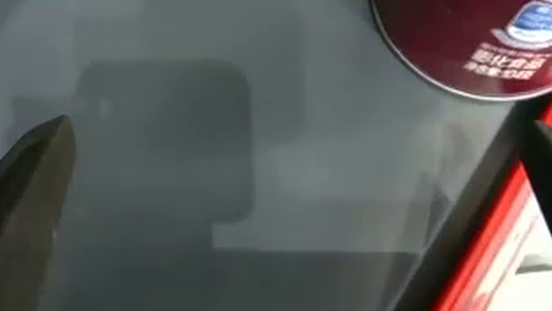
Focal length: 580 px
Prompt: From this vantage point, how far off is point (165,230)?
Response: 16 centimetres.

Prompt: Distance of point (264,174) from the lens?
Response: 16 centimetres.

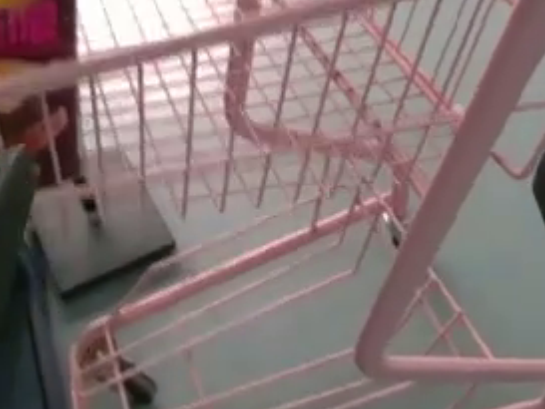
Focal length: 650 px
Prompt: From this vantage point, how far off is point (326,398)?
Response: 96 centimetres.

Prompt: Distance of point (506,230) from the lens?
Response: 116 centimetres.

